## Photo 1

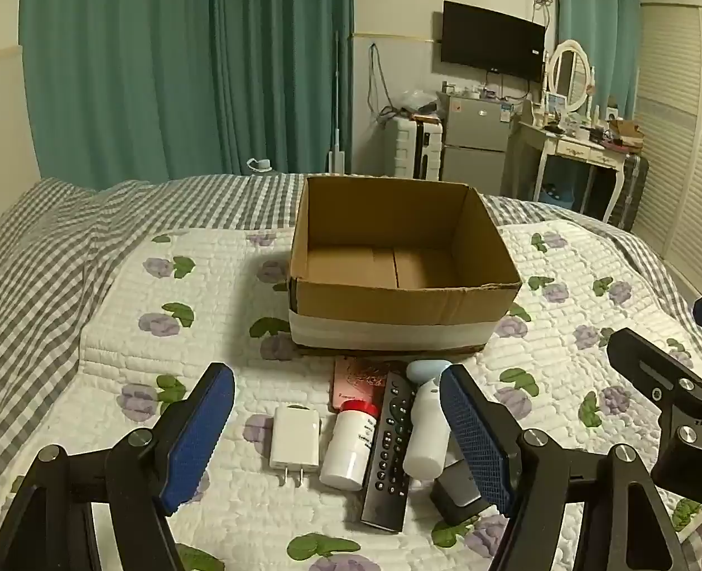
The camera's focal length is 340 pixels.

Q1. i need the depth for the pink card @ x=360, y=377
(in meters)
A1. about 0.334 m

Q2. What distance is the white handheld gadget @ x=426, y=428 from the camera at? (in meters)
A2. about 0.258 m

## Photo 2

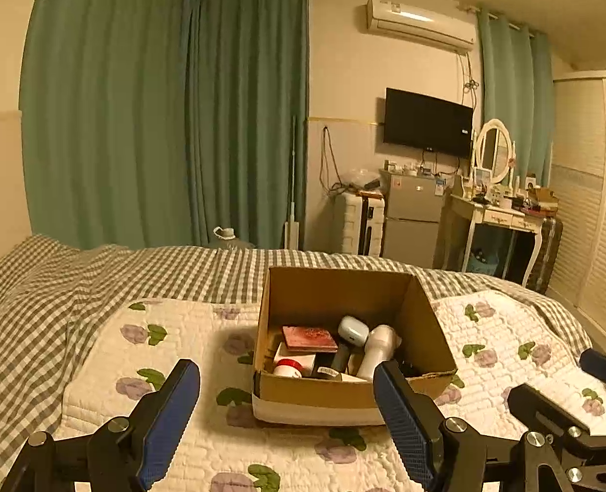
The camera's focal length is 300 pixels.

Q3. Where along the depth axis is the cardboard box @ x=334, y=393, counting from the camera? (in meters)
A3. about 0.263 m

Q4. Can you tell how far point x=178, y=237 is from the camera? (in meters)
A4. about 2.085 m

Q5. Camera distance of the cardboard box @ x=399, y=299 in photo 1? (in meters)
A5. about 0.288 m

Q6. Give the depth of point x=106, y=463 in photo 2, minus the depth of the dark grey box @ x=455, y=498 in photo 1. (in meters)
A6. -0.165 m

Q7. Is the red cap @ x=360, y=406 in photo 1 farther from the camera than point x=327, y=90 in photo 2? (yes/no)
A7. no

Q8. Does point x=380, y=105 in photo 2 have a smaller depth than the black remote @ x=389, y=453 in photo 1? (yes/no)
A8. no

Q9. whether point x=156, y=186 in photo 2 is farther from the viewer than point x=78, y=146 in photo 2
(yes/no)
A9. yes

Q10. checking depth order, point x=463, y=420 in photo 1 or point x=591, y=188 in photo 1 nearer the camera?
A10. point x=463, y=420 in photo 1

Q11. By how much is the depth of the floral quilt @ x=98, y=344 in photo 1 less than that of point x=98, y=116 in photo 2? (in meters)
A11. 0.782 m

